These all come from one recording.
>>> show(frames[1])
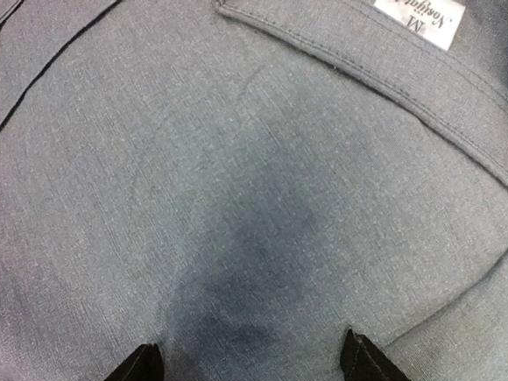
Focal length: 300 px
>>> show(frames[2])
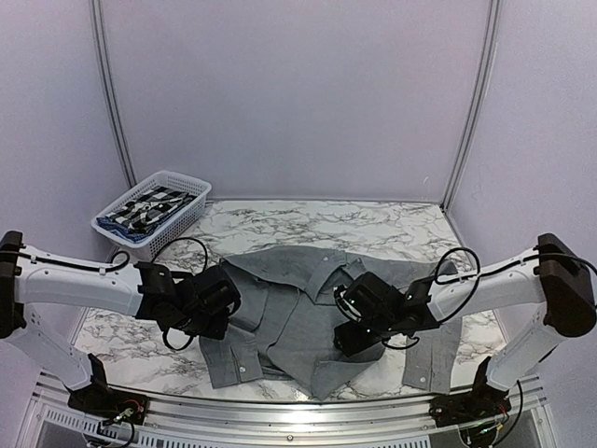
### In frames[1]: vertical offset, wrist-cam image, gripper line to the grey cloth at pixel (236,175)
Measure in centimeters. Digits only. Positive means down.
-5.4

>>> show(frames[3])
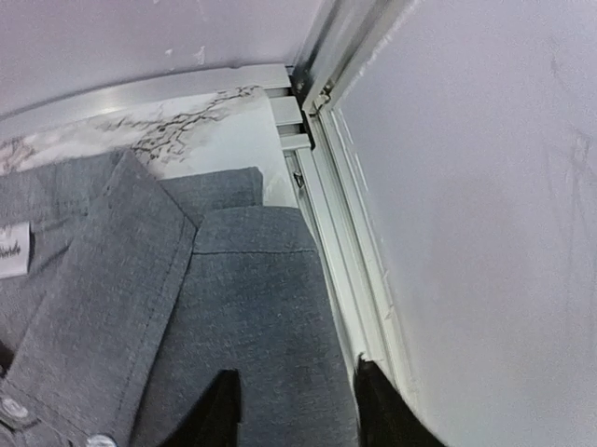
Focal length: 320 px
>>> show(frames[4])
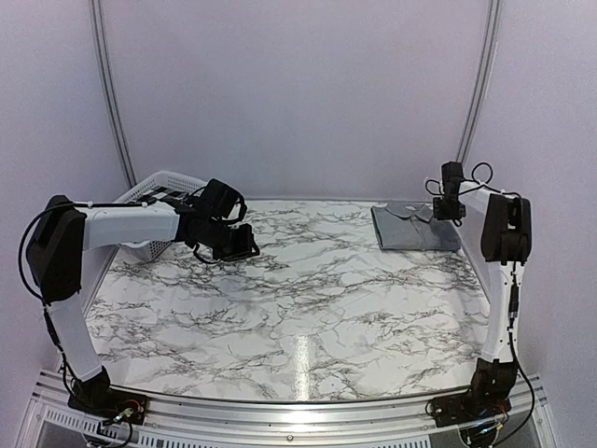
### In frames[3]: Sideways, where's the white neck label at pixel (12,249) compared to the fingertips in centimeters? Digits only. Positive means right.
-11.5

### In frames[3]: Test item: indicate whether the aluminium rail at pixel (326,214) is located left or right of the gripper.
right

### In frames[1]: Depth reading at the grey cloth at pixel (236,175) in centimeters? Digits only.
9.9

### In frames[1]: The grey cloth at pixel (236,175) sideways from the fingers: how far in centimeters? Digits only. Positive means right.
-0.4

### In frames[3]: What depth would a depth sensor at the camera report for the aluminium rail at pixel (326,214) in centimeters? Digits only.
18.0

